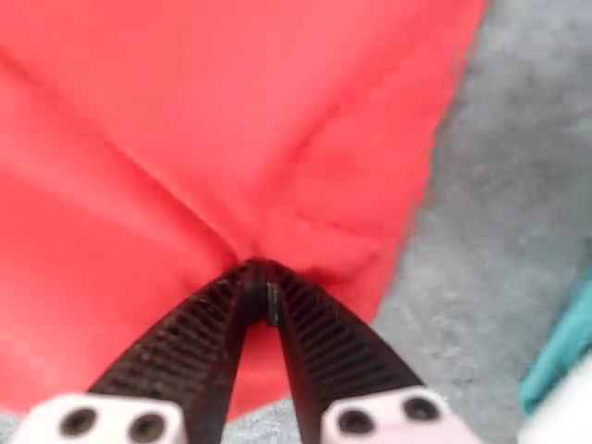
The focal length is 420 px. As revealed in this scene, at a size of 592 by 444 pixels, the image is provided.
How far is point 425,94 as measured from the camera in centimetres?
9.5

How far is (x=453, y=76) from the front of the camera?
0.306 feet

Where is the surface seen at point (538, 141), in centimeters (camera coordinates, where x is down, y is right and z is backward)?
(-1.8, 6.0, -10.2)

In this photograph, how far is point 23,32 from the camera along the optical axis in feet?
0.307

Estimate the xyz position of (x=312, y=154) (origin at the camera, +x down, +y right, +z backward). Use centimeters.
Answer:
(-1.6, 0.6, -10.7)

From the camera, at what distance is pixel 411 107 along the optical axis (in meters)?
0.097

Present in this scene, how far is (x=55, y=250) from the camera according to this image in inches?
5.04

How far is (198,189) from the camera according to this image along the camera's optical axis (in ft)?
0.377

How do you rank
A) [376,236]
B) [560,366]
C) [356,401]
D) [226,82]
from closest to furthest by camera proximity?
[356,401]
[226,82]
[376,236]
[560,366]

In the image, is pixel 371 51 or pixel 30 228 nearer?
pixel 371 51

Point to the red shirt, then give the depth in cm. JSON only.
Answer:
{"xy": [184, 120], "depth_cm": 10.3}

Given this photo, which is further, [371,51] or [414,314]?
[414,314]

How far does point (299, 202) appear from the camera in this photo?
0.115m

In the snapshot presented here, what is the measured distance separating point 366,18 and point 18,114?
0.285 feet

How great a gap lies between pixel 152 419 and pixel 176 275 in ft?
0.201

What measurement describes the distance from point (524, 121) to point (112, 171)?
0.105 meters

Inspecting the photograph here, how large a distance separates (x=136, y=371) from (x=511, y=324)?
0.389 ft

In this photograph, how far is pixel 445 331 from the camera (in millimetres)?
145
